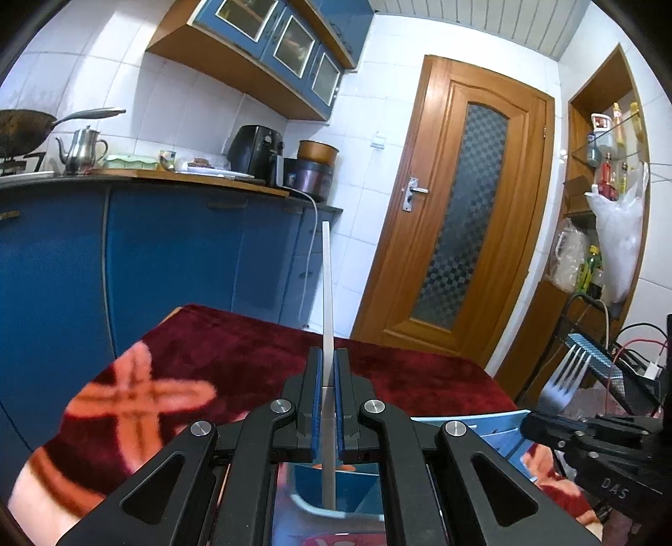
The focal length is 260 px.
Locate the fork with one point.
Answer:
(564, 378)

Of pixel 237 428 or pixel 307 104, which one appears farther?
pixel 307 104

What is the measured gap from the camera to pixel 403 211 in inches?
48.82

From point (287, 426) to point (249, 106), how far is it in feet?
4.954

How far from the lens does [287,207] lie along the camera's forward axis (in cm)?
98.1

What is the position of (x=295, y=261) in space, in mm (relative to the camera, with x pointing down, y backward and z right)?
(-126, -1213, -165)

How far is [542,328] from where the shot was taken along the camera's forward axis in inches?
33.96

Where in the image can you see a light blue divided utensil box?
(341, 487)

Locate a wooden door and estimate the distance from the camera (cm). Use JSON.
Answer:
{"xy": [457, 219], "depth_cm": 118.2}

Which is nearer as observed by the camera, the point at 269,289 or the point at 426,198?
the point at 269,289

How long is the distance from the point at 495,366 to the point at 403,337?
60.3cm

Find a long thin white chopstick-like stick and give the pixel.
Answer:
[328,286]

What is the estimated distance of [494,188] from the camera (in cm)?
108.4

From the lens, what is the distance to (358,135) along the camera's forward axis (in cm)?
131.3

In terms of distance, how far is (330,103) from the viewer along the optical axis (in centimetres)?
127.2

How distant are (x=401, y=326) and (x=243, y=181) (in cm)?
107.8

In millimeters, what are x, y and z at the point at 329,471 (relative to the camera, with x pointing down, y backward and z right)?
(86, -99, 0)

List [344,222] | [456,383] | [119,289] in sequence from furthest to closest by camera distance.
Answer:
1. [344,222]
2. [119,289]
3. [456,383]

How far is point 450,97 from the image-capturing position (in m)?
1.007

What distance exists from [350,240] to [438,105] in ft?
3.097

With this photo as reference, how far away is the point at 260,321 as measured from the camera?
0.395 meters
